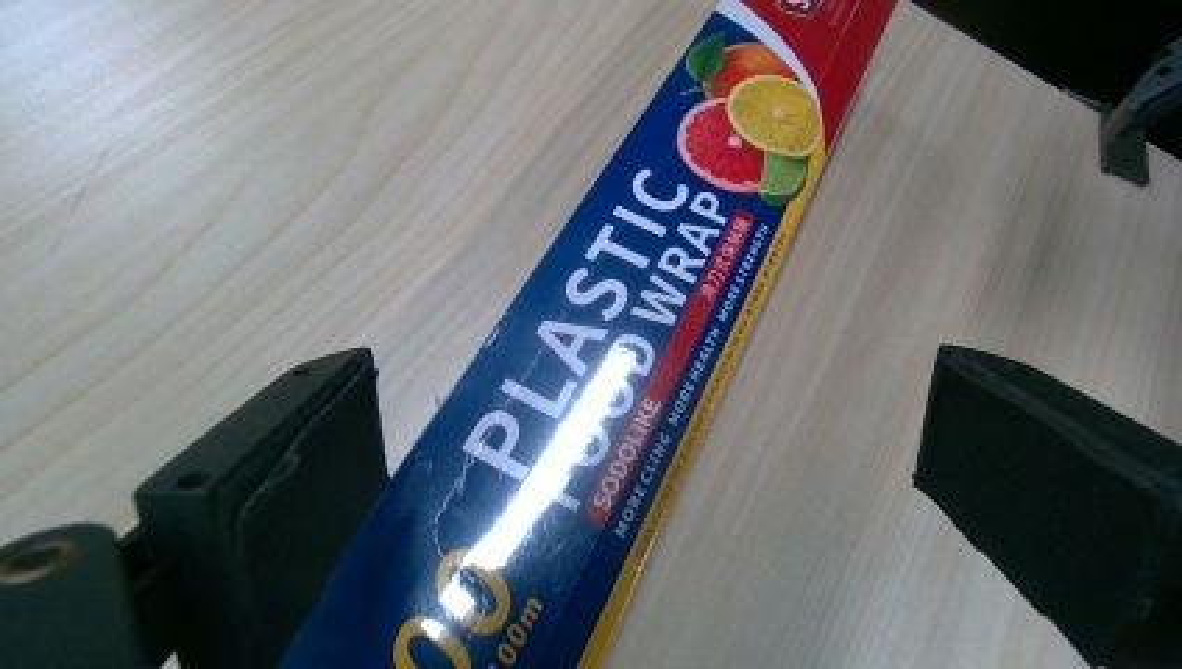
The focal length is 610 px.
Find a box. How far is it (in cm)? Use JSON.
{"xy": [486, 575], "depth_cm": 10.5}
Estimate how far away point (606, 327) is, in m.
0.131
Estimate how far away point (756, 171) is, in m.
0.158
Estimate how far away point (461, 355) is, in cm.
18.1
